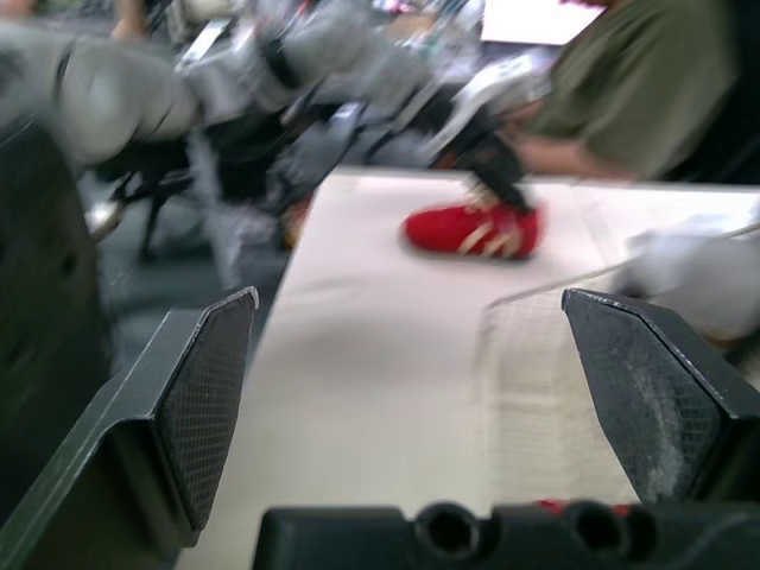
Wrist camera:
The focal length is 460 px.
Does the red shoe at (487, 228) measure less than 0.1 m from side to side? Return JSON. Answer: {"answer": true}
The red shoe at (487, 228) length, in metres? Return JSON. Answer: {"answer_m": 0.15}
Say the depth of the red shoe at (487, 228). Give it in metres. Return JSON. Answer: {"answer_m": 0.49}
